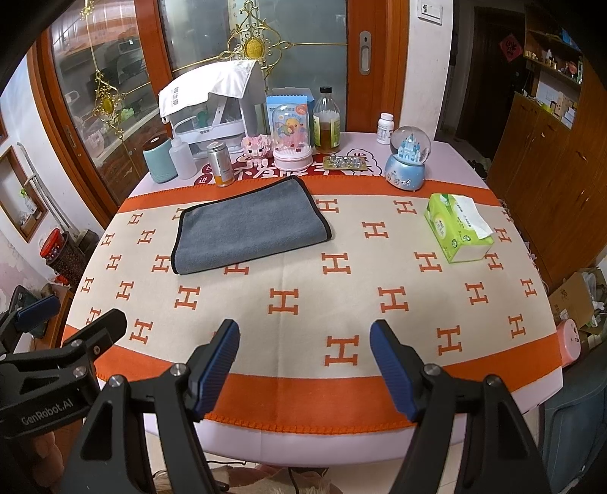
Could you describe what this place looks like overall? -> It looks like a room in a home, with a table covered by a cream and orange cloth patterned with H shapes. A folded gray cloth, a pack of tissues, a snow globe and various bottles and small items sit on the table, with dark robotic gripper arms in the foreground. Behind it are wood-framed glass doors, and wooden cabinets stand off to the right.
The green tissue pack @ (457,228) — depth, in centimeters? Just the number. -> 35.0
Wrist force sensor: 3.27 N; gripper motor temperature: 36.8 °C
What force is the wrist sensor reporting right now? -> The wrist force sensor is reporting 3.27 N.
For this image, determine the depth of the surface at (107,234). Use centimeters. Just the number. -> 48.8
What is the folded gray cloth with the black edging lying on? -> The patterned covering on the table
